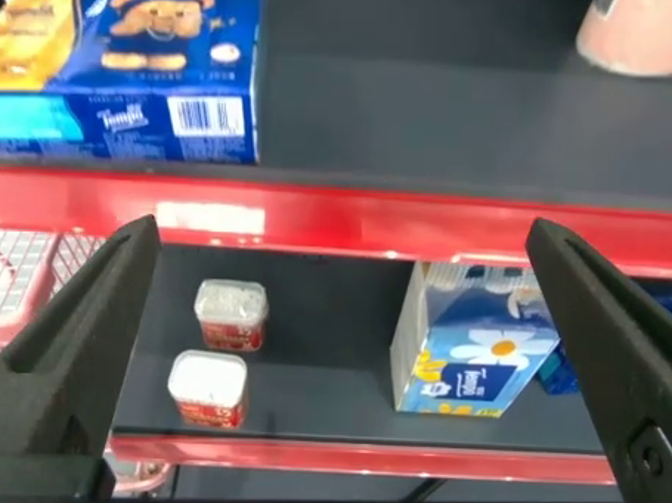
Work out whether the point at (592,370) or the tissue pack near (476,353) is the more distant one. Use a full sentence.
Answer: Comparing the point at (592,370) with the tissue pack near (476,353), the object at greater depth is the tissue pack near (476,353).
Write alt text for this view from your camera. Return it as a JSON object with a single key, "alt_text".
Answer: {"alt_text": "Open gripper fingers in front of dark shelves with red edges, holding blue packages and two small white-topped containers."}
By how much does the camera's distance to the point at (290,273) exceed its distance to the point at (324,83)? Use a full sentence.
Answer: How much farther the point at (290,273) is than the point at (324,83) from the camera: 41 centimeters.
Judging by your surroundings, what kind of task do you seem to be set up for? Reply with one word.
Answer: Shelving
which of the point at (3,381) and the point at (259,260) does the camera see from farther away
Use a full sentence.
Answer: From the camera's viewpoint, the farther of the point at (3,381) and the point at (259,260) is the point at (259,260).
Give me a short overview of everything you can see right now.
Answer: Two dark shelves with red front edges hold a few packaged goods, and the dark fingers of my gripper reach in from both sides. The upper shelf has a blue package with a picture of a light brown toy-like animal on the left and part of a pinkish object on the right. The lower shelf has two small containers with white tops and red labels, a light blue box with a white flower on it, and something dark blue partly hidden behind my right finger.
